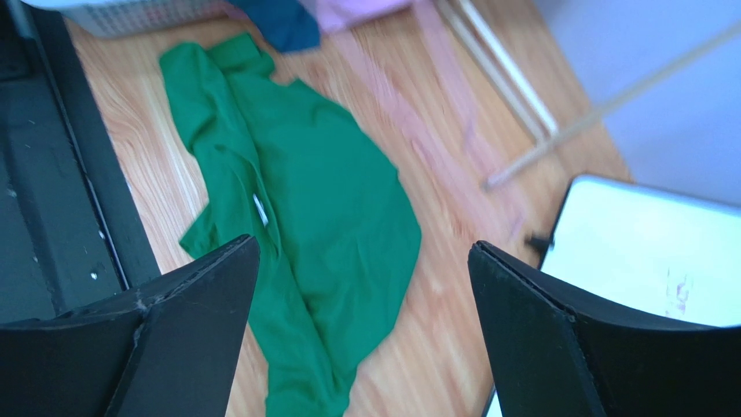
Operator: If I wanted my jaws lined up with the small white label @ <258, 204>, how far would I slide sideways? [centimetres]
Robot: Left 12 centimetres
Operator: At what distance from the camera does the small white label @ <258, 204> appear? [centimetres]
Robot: 41 centimetres
